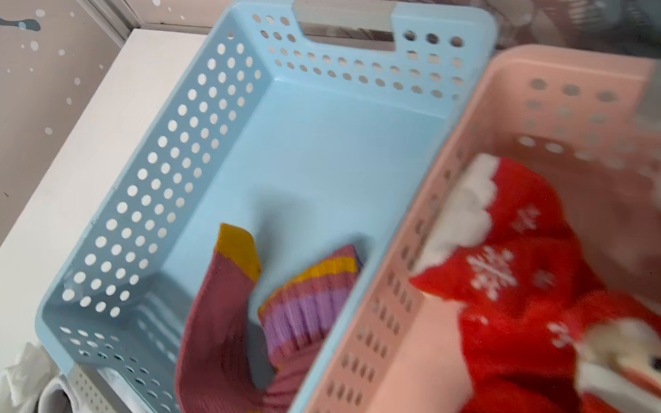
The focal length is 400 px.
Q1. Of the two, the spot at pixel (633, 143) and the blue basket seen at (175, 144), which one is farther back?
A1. The blue basket seen at (175, 144)

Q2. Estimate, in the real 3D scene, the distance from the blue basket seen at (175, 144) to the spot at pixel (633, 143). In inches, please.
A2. 11.6 in

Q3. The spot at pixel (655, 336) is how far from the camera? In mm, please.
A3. 207 mm

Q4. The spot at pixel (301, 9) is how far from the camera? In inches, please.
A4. 12.0 in

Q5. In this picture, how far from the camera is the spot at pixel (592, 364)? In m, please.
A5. 0.201 m

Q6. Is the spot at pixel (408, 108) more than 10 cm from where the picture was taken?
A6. Yes

